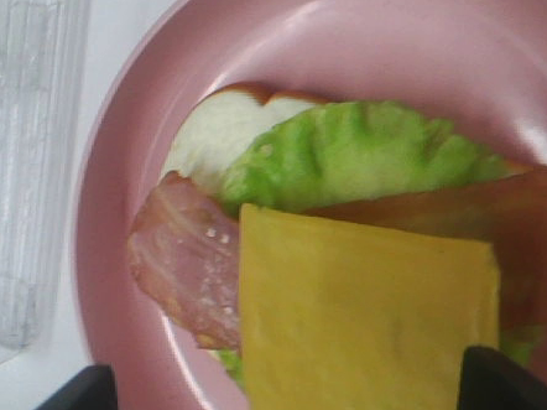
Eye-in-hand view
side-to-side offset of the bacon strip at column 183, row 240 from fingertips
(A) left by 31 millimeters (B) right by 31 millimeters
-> A
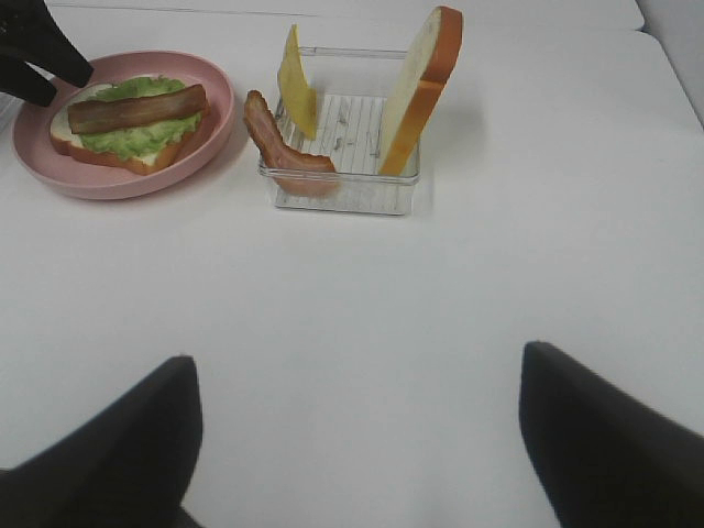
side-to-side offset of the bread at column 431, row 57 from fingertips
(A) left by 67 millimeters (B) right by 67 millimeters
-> B
